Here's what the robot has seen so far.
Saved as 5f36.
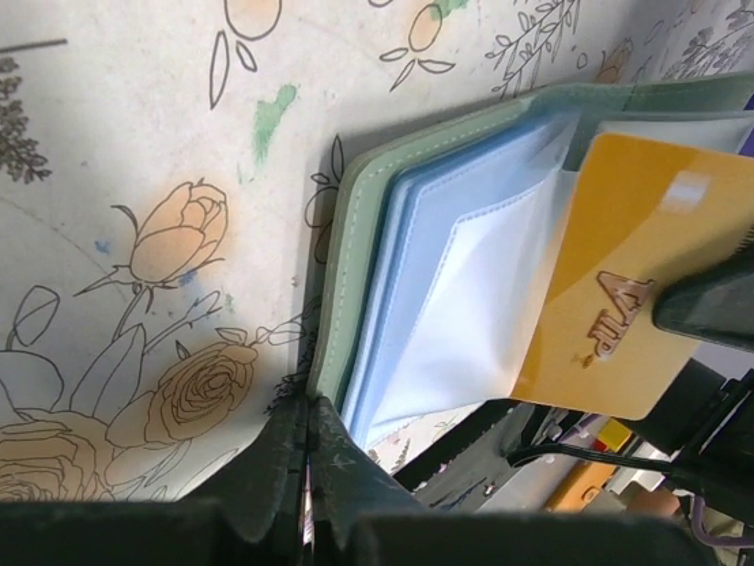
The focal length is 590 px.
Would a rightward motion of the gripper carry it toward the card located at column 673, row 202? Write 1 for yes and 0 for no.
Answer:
1
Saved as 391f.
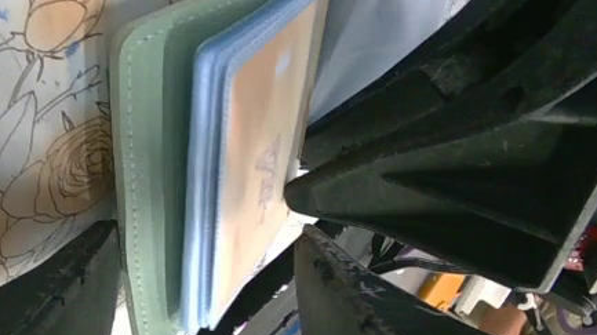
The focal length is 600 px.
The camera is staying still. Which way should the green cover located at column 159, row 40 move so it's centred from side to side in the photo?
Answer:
right
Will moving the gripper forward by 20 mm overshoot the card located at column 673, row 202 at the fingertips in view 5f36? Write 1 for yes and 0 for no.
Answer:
0
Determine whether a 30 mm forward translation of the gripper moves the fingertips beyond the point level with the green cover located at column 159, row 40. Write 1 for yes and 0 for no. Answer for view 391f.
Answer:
1
